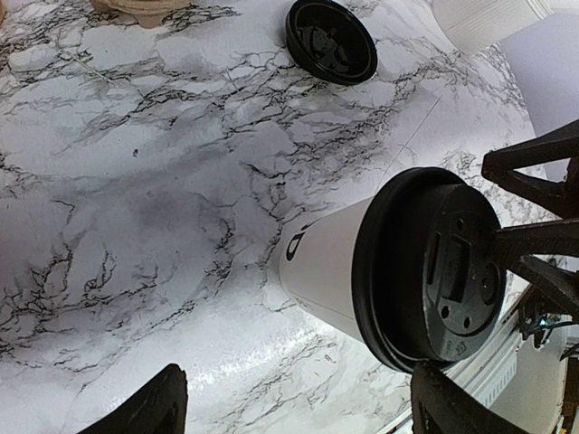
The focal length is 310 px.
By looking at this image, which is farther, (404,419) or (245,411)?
(404,419)

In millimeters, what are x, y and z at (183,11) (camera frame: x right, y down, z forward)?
(-87, -165, 187)

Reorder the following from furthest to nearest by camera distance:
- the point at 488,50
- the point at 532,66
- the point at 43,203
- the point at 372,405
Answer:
1. the point at 532,66
2. the point at 488,50
3. the point at 372,405
4. the point at 43,203

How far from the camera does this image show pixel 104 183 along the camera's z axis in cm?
15.9

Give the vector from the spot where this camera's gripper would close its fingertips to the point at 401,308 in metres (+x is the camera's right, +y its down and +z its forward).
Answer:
(0.035, -0.024, 0.005)

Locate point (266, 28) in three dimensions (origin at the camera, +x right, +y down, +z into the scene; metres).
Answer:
(-0.024, -0.161, 0.218)

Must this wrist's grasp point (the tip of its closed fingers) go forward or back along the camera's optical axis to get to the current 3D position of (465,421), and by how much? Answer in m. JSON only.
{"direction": "back", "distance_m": 0.038}

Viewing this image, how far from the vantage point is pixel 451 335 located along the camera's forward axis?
0.320 ft

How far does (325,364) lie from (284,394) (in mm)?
38

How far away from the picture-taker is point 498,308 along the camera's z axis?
11.5 cm

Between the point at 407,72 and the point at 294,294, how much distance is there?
0.260 m

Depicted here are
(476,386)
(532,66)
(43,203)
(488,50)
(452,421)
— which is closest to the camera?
(452,421)

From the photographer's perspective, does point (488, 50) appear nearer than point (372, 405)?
No

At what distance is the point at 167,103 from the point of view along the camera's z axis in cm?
18.0

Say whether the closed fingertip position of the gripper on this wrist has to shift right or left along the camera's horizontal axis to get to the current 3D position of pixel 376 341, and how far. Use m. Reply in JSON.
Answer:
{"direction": "right", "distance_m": 0.029}

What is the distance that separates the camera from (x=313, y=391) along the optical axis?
0.204 m

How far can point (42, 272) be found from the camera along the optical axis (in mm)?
137

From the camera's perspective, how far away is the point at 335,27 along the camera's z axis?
0.790 ft

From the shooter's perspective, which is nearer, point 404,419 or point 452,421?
point 452,421

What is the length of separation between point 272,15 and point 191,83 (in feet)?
0.339

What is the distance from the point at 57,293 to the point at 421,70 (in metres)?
0.391

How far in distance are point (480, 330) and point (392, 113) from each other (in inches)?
8.60

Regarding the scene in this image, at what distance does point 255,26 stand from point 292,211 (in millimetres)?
155

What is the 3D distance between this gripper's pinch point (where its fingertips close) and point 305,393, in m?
0.131

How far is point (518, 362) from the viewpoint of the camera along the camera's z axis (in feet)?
1.177

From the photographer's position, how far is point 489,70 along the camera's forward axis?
39.5cm

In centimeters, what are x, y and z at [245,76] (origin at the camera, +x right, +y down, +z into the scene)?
(-3.7, -10.8, 20.6)
